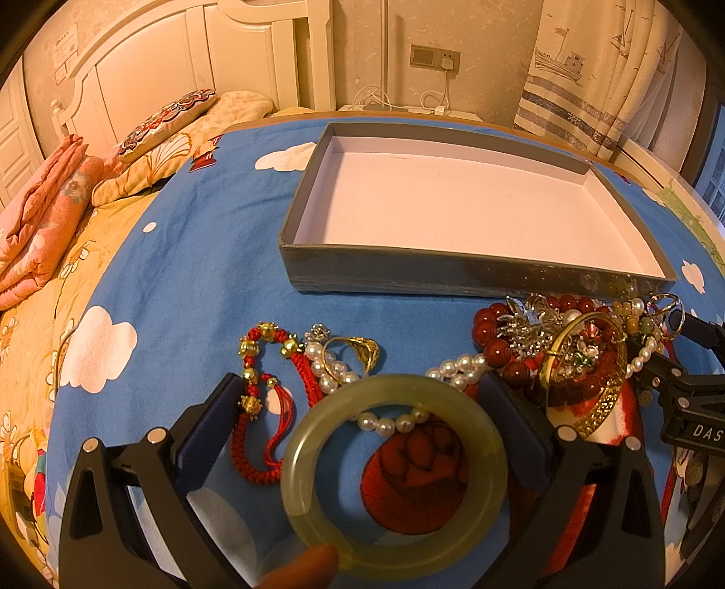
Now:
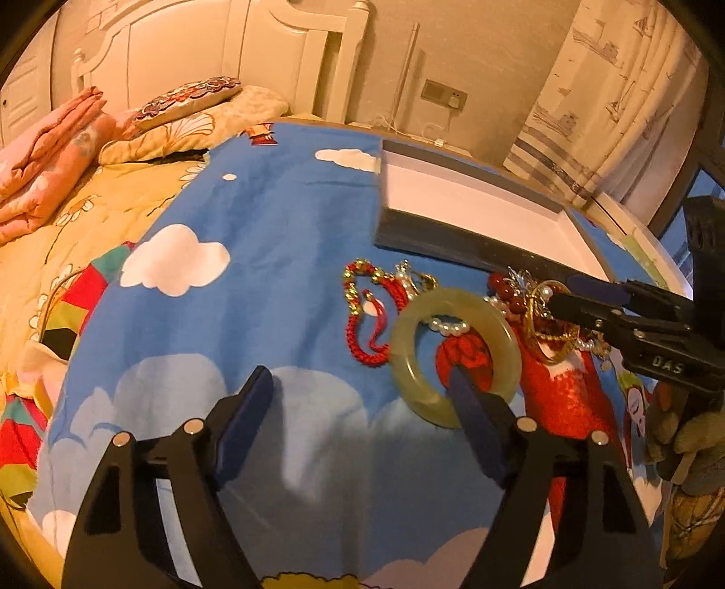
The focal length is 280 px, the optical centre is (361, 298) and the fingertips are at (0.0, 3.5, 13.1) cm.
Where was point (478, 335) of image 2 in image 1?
[444, 426]
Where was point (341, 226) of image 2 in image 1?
[255, 271]
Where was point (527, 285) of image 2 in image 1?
[541, 318]
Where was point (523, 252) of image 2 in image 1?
[530, 264]
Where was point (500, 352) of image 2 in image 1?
[471, 460]
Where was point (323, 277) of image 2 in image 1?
[218, 359]
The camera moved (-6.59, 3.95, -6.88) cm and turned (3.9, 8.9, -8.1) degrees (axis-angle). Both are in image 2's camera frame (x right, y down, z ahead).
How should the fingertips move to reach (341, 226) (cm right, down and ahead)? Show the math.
Same point in image 1: (255, 271)
Lens distortion: small
Corrected for the turn = (255, 271) rotated by (-3.9, -8.9, 8.1) degrees = (207, 270)
Disparity in x = 207 - 341 = -134 px
Pixels from centre = 207 - 361 = -154 px
Depth = (focal length × move right - pixels from centre × move ahead) / disparity = (280 × (-6.59) - (-154) × (-6.88)) / (-134) = (-1845.2 - 1059.52) / (-134) = -2904.72 / (-134) = 21.7 cm
Right of the camera = (x - centre x) × depth / focal length = (341 - 361) × 21.7 / 280 = -1.6 cm
Down from the camera = (y - centre y) × depth / focal length = (226 - 298) × 21.7 / 280 = -5.6 cm
Offset = (right, down, depth) - fingertips = (-1.6, -5.6, 21.7) - (0.0, 3.5, 13.1) = (-1.6, -9.1, 8.6) cm
Would the fingertips close on that exact spot? no
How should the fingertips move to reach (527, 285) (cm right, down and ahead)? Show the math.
Same point in image 1: (541, 318)
Lens distortion: too large to triangulate
Depth by eye ≈ 19.3 cm
Right of the camera ≈ 13.1 cm
Down from the camera ≈ -1.0 cm
Offset = (right, down, depth) - fingertips = (13.1, -1.0, 19.3) - (0.0, 3.5, 13.1) = (13.1, -4.5, 6.2) cm
Would the fingertips close on that exact spot? no
